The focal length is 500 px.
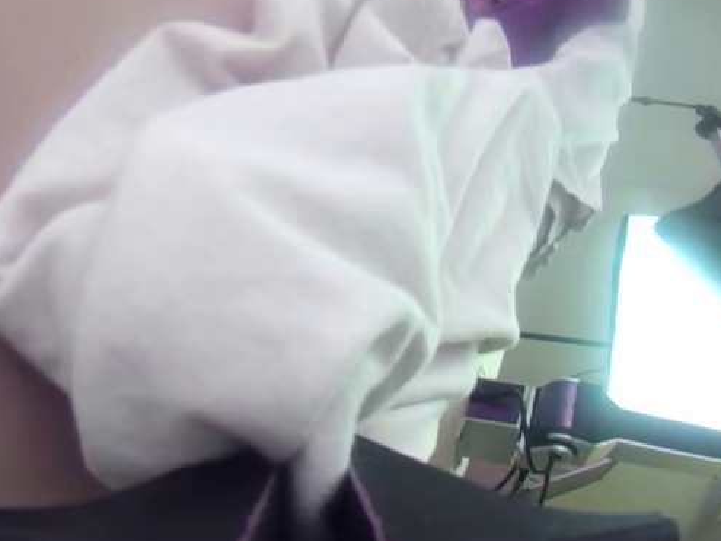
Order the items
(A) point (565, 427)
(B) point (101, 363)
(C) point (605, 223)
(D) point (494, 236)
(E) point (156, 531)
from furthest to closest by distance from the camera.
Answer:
(C) point (605, 223) → (A) point (565, 427) → (D) point (494, 236) → (B) point (101, 363) → (E) point (156, 531)

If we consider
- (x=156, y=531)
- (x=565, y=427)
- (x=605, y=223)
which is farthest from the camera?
(x=605, y=223)

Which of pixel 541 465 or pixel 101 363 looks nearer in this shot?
pixel 101 363

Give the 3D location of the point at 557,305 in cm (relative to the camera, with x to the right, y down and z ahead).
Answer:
(76.5, 12.4, 184.4)

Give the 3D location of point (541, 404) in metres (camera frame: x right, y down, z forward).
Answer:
(0.186, 0.132, 0.476)

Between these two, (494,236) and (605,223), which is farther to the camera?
(605,223)

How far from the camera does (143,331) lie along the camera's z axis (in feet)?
0.24

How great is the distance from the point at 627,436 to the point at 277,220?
479 mm

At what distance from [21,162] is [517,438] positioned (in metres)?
0.48

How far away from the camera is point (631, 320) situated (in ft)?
3.78

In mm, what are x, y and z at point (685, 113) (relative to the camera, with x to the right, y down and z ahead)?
(1148, -568, 1436)

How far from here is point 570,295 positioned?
5.947ft

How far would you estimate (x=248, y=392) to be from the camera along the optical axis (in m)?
0.07

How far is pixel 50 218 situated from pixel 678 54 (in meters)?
1.96

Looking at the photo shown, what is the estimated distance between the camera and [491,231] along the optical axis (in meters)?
0.16

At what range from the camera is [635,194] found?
1.61 meters

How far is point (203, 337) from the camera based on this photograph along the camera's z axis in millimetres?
77

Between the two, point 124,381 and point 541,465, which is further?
point 541,465

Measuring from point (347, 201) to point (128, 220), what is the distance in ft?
0.14

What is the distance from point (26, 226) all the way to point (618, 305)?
1342 mm

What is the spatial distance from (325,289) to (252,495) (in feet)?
0.12

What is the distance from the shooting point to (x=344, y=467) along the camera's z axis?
7.8 cm

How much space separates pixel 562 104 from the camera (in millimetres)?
292
